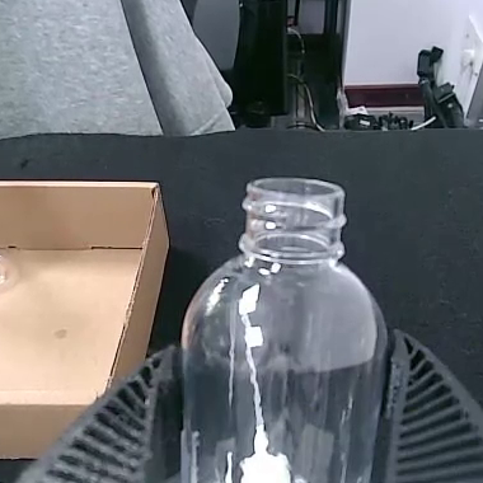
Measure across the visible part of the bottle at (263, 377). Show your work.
True span ≈ 4.3 cm
Edge pixels: (183, 377), (382, 378)
Span in the image = √((382 - 183)² + (378 - 377)²) = 199 px
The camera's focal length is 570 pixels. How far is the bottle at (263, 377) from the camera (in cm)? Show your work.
Depth = focal length × true span / span in the image = 570 × 4.3 / 199 = 12.3 cm
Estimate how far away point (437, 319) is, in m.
0.325
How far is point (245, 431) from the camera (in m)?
0.118
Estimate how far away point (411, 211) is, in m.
0.390
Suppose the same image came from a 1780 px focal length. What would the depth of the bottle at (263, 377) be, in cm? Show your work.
Depth = focal length × true span / span in the image = 1780 × 4.3 / 199 = 38.5 cm
